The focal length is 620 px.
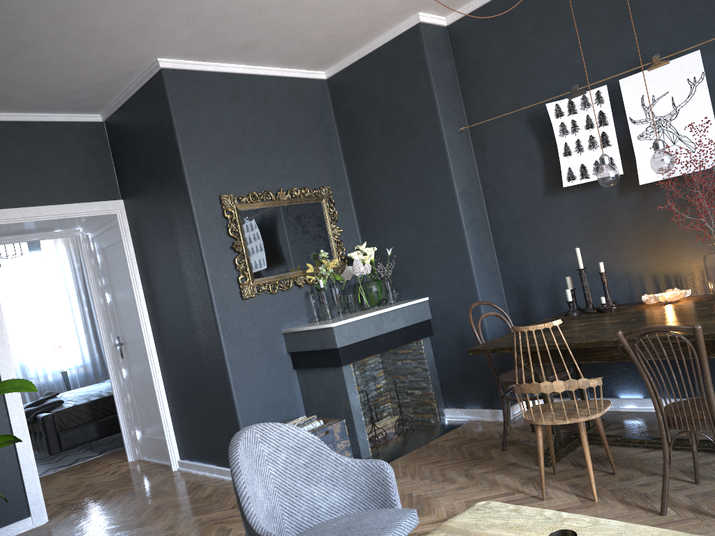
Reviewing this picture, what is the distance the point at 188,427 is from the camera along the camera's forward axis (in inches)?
193

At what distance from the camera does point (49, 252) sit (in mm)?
8992

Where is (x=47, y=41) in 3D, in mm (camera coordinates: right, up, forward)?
(-1837, 1400, 3665)

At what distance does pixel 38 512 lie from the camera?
4388 millimetres

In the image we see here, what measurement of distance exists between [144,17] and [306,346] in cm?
235

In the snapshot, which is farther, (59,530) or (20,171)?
(20,171)

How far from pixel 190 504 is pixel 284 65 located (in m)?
3.32

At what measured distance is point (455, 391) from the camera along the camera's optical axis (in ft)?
15.7

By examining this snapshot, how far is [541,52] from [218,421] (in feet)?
11.2

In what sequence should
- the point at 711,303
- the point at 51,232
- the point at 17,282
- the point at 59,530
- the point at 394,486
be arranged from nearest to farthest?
the point at 394,486 < the point at 711,303 < the point at 59,530 < the point at 51,232 < the point at 17,282

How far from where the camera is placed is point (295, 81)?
5067 mm

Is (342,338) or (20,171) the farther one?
(20,171)

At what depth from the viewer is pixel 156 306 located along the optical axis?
4.98 m

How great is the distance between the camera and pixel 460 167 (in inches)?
179

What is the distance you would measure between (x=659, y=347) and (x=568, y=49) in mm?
2127

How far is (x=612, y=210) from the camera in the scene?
3.98 meters

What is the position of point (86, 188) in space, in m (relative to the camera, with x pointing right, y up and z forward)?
(-2.17, 0.71, 4.96)

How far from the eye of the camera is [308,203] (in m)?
4.95

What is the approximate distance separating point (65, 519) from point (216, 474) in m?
1.07

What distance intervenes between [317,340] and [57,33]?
248cm

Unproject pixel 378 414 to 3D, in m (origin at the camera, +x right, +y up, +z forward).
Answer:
(0.18, -1.13, 5.10)

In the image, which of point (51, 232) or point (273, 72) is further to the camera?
point (51, 232)

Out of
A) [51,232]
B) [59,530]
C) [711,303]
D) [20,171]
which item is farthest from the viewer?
[51,232]
